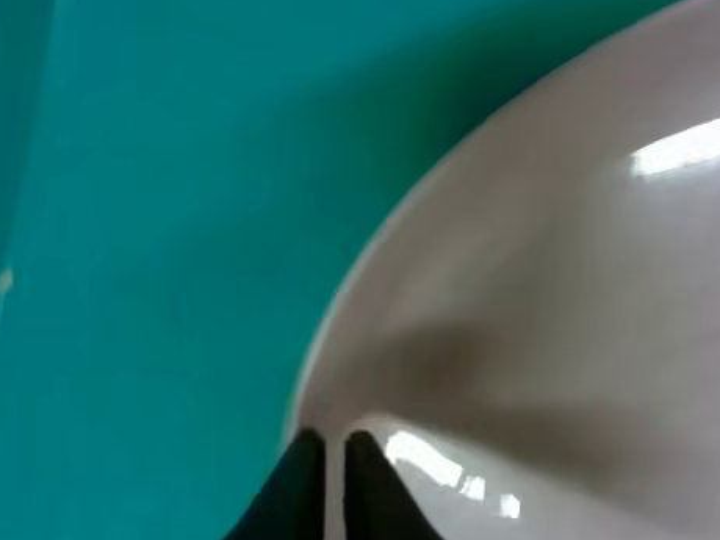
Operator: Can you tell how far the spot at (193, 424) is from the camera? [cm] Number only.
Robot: 13.2
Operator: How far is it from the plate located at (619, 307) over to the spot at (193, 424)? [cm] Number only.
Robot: 10.4
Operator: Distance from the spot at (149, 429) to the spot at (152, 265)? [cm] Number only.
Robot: 4.7
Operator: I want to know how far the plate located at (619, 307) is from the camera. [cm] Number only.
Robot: 9.7
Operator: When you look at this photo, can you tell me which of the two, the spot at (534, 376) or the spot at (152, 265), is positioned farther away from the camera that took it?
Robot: spot at (152, 265)
